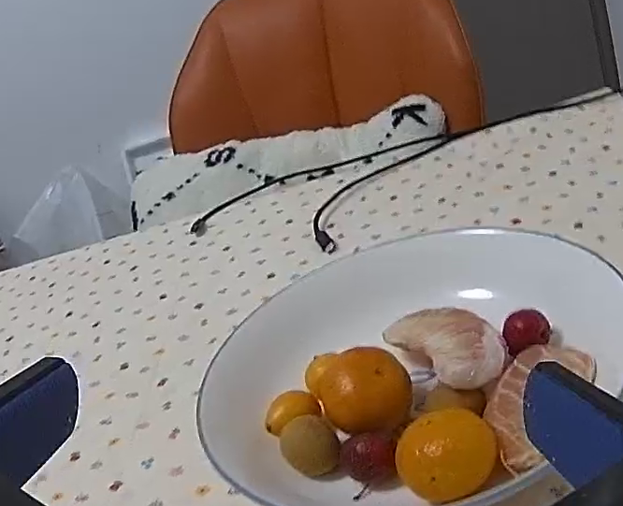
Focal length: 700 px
[INFO] the spot at pixel (543, 160) vs the spot at pixel (160, 354) closest: The spot at pixel (160, 354).
[INFO] deeper object, the spot at pixel (320, 153) vs the spot at pixel (264, 467): The spot at pixel (320, 153).
[INFO] camera-to-spot at pixel (12, 254) distance: 176 cm.
